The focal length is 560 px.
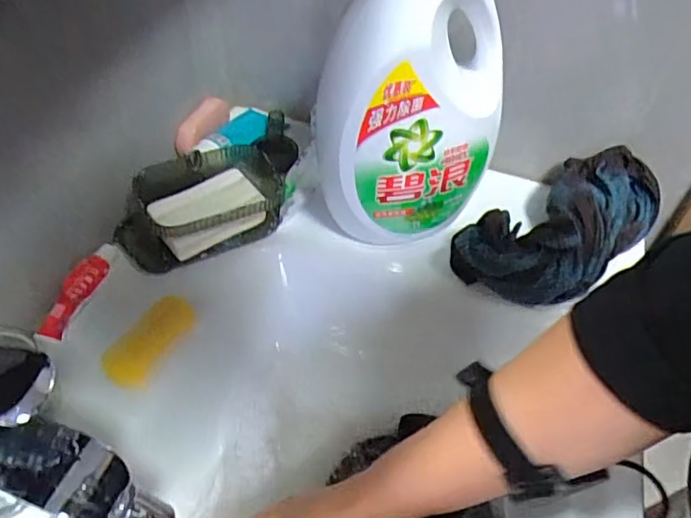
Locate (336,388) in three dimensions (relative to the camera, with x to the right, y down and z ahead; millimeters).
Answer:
(-9, 130, 561)

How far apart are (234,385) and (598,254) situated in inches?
14.29

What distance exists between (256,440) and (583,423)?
1.036 feet

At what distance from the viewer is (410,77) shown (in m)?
0.438

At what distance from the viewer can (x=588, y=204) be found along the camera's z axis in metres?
0.538

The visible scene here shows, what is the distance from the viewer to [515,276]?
52.1 centimetres

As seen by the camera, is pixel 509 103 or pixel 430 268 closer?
pixel 430 268

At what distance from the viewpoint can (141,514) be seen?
1.109 ft

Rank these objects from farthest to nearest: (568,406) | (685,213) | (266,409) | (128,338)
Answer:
(685,213)
(266,409)
(128,338)
(568,406)

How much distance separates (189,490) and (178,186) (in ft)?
0.935

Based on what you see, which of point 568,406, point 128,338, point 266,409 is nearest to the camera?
point 568,406

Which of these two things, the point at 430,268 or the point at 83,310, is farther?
the point at 430,268

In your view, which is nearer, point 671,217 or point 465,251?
point 465,251

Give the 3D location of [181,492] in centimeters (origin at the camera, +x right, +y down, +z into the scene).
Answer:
(-14.4, 20.5, 49.3)

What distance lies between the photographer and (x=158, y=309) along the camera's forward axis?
50.5cm

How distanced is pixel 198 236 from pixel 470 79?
0.295m

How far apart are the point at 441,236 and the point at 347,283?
11.3 centimetres

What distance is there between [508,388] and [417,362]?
0.213 metres

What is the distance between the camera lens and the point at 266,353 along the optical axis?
1.809 feet

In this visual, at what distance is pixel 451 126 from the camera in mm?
484

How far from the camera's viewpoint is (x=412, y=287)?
22.09 inches

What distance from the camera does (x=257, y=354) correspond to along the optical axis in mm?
548

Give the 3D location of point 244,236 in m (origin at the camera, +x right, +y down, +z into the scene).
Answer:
(-0.103, -0.023, 0.571)
